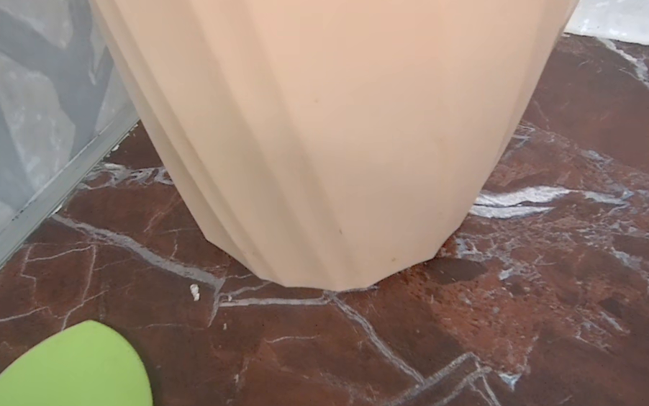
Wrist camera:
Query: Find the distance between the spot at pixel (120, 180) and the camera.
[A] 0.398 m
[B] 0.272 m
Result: B
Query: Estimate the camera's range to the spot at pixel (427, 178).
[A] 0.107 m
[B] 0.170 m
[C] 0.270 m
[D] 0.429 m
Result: B
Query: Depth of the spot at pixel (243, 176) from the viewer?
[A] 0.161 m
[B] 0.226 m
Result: A
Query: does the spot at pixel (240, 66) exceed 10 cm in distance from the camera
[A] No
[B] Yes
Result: B
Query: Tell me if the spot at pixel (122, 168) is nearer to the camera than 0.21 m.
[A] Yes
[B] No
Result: B
